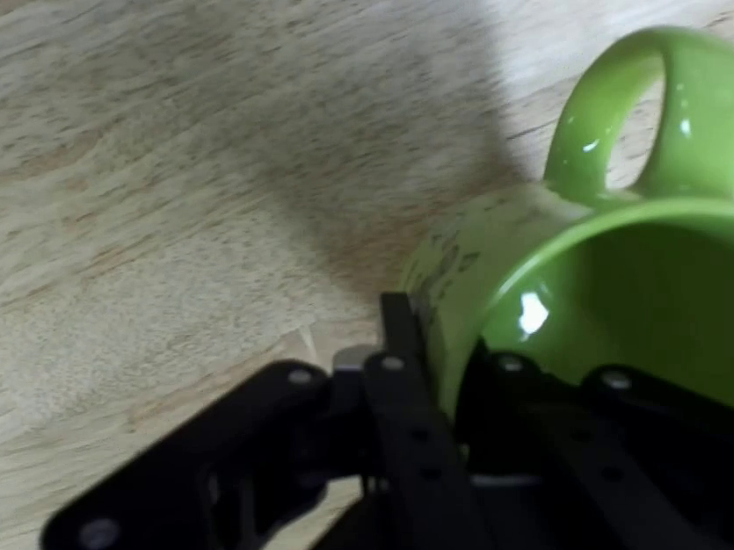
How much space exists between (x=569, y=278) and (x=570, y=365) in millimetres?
28

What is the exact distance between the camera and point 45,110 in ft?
0.766

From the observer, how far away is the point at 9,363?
0.842 ft

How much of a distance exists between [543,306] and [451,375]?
94 mm

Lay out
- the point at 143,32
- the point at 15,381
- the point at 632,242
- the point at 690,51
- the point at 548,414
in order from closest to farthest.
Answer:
1. the point at 548,414
2. the point at 690,51
3. the point at 632,242
4. the point at 143,32
5. the point at 15,381

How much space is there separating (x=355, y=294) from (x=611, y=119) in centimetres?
11.4

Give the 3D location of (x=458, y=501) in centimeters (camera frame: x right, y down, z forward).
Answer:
(1.1, 2.9, 8.5)

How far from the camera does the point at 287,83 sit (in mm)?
235

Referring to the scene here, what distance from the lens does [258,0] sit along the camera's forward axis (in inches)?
8.96

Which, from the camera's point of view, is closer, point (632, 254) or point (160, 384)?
point (632, 254)

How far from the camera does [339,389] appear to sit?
0.422ft

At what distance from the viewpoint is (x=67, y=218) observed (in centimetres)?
24.3

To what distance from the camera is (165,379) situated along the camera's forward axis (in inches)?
10.28

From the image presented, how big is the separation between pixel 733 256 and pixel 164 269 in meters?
0.188

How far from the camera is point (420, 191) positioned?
9.71 inches

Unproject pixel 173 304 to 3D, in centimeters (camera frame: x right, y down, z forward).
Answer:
(-7.8, 1.2, 25.4)

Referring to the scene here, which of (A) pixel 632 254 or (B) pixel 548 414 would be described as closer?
(B) pixel 548 414
